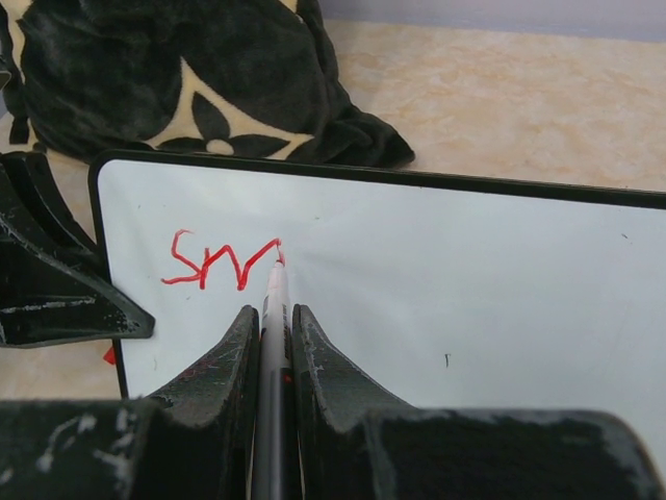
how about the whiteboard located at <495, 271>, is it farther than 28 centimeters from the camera No.
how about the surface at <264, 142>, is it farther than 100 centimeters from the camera No.
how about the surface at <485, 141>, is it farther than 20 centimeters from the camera Yes.
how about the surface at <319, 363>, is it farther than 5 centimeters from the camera Yes.
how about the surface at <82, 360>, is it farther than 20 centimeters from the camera Yes.
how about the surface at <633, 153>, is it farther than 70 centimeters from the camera No.
